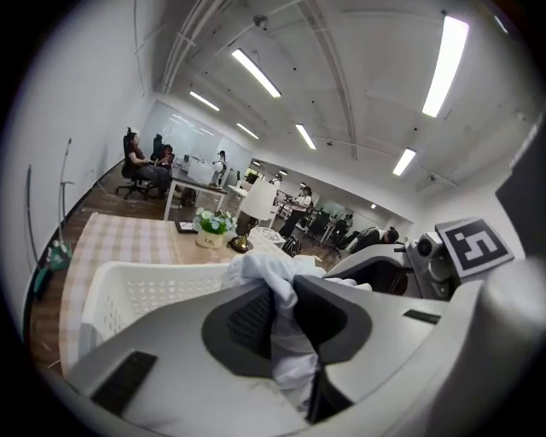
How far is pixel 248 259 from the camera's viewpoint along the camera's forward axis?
9.9 centimetres

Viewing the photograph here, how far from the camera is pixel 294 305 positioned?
0.307 feet

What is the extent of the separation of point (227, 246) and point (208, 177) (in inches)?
56.66

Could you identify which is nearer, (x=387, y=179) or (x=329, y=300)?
(x=329, y=300)

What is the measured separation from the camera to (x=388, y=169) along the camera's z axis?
344.6 centimetres

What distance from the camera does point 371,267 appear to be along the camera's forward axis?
0.134 meters

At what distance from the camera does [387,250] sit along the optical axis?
12.8cm

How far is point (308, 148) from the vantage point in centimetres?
455.8

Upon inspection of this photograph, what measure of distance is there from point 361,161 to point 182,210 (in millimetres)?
5277

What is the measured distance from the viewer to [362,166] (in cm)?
385.3

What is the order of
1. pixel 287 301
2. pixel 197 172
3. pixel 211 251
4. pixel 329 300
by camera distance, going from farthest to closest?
pixel 197 172 → pixel 211 251 → pixel 287 301 → pixel 329 300

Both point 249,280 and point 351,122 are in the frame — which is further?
point 351,122

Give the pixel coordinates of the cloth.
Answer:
(285, 341)

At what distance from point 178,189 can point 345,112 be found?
3.965 meters

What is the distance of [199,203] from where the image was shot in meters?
2.704

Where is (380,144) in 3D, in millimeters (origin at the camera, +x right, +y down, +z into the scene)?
(2637, -1830, 2622)

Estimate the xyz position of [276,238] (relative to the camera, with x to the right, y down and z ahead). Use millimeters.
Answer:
(-51, 355, 1850)

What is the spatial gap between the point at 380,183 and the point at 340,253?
2680 mm
